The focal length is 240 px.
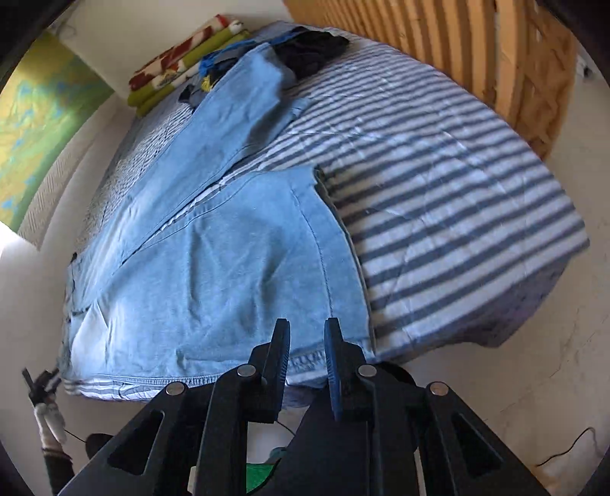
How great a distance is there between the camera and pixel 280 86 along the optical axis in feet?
1.003

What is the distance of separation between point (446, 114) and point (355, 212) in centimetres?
19.8

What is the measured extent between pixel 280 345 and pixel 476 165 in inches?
10.02

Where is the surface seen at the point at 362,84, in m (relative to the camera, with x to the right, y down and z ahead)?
(0.090, -0.301, 0.300)

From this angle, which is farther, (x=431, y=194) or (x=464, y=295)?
(x=431, y=194)

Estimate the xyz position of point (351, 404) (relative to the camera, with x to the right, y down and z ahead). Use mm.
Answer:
(14, 45, 68)

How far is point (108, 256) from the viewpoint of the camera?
0.428 metres

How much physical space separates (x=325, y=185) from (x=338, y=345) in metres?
0.194

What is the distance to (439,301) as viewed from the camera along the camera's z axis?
167 mm

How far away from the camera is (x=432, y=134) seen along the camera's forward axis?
0.221 meters

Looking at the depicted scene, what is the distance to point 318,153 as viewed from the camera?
0.270m

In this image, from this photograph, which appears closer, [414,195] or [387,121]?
[414,195]

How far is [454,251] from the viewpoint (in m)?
0.175

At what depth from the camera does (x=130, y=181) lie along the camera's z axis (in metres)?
0.555

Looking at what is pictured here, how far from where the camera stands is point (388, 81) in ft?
0.924

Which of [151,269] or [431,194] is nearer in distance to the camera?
[431,194]

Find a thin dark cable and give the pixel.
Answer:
(567, 451)

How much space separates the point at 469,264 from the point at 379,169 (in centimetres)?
13.4
